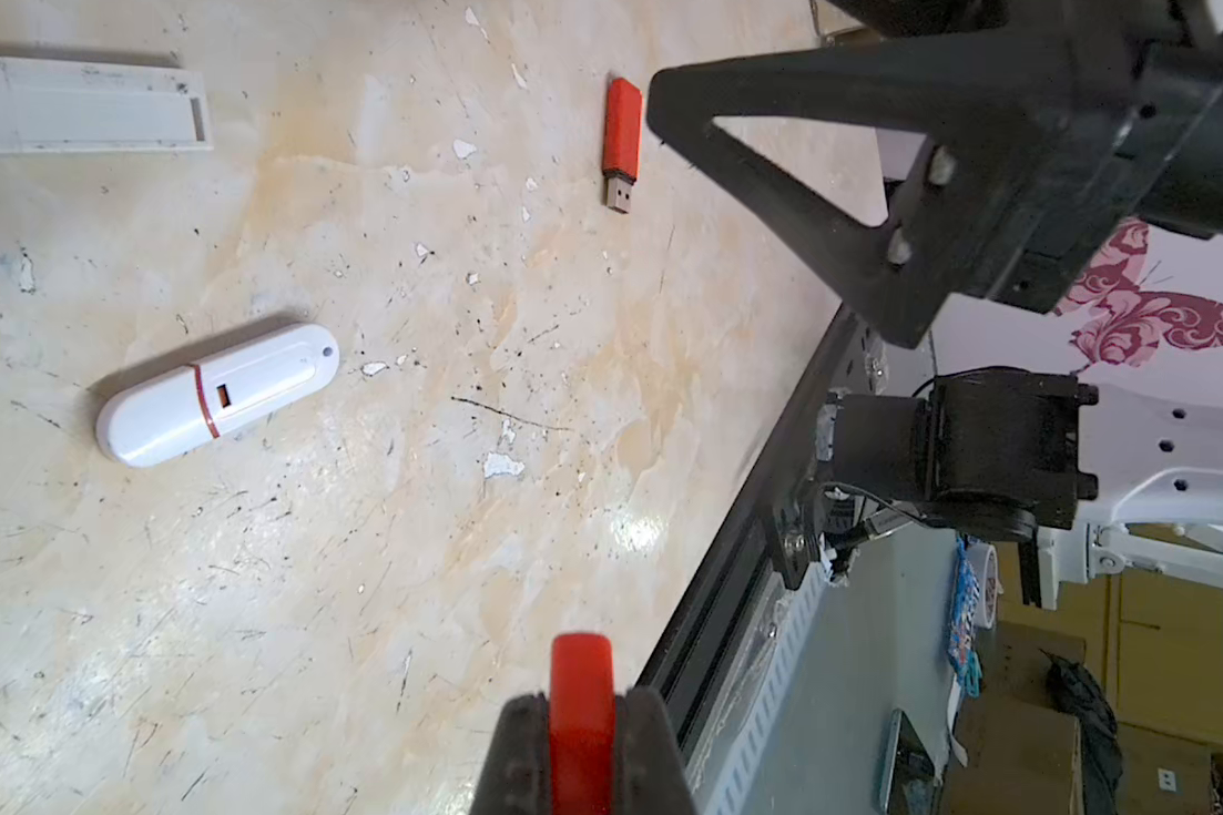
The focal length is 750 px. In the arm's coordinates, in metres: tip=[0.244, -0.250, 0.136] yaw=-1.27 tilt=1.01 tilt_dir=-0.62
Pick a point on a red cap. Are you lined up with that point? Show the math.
Red cap: at (579, 672)
Going straight down, the gripper lands at: (146, 582)
Offset right in the image ~ 0.000 m
Offset up in the image ~ 0.008 m, after correcting for the viewing angle (in raw pixels, the point is below the landing spot)
Image right, in the arm's axes = (cos(yaw), sin(yaw)) = (cos(-1.27), sin(-1.27)) = (0.296, -0.955)
Image up, in the arm's axes = (-sin(yaw), cos(yaw)) = (0.955, 0.296)
Move = offset right * image right + offset up * image up = 0.000 * (0.296, -0.955) + 0.008 * (0.955, 0.296) = (0.008, 0.002) m
Goal = tip + move = (0.244, -0.250) + (0.008, 0.002) = (0.252, -0.248) m
Length of the move = sqrt(0.008**2 + 0.002**2) = 0.008 m
Lined up (within 0.02 m)? 0.008 < 0.02, so yes
